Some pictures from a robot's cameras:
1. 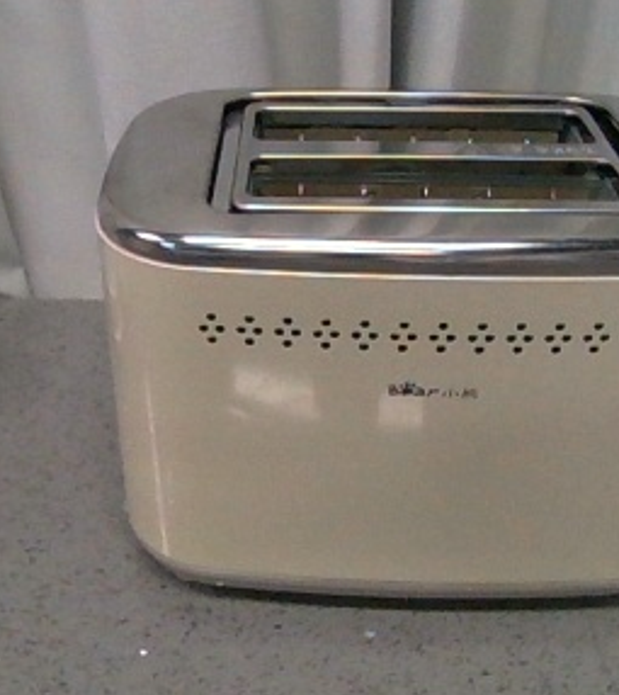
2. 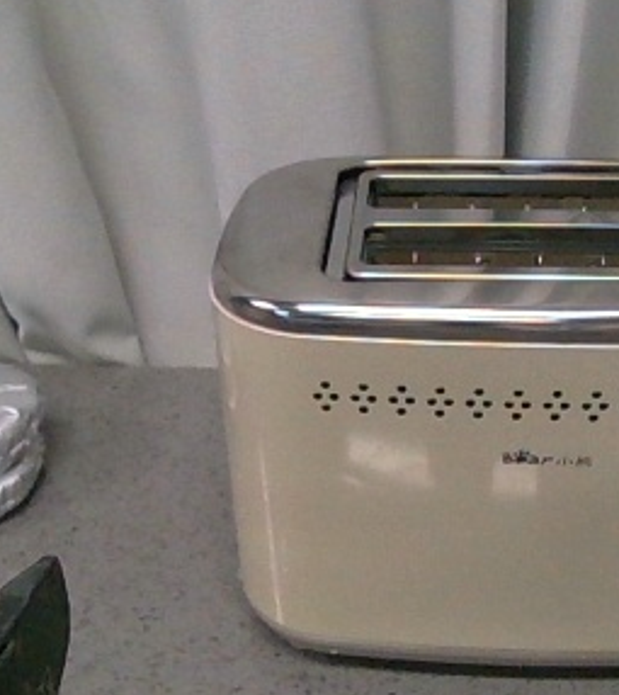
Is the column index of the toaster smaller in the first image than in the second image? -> yes
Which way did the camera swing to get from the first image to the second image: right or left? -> left
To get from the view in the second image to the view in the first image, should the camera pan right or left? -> right
